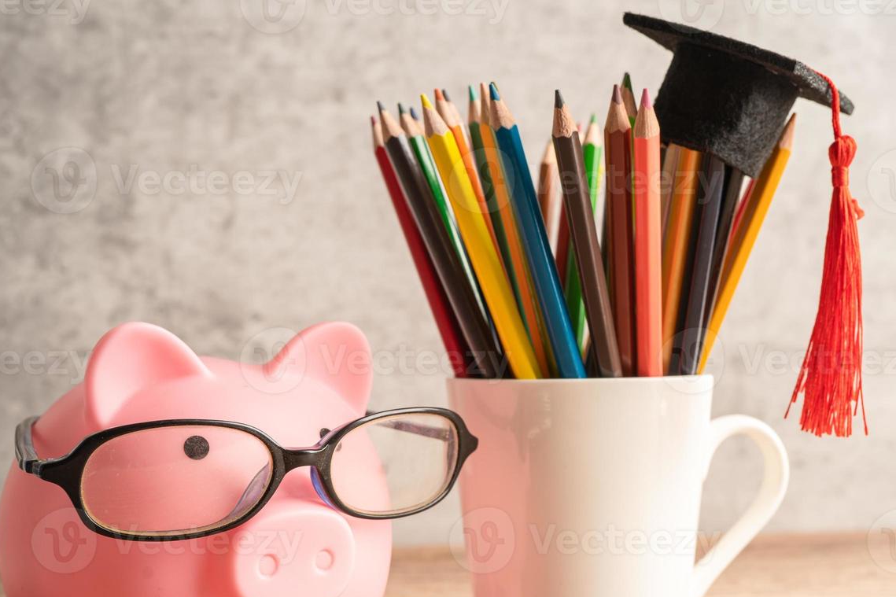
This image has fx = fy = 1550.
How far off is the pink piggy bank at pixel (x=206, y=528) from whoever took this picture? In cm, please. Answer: 45.5
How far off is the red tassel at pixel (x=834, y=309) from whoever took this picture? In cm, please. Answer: 52.3
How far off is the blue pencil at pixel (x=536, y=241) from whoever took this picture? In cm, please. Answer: 50.4
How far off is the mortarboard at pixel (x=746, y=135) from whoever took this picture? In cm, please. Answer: 50.9
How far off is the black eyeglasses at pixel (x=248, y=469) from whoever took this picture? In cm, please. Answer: 46.4
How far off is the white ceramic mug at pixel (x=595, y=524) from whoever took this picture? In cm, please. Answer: 51.8
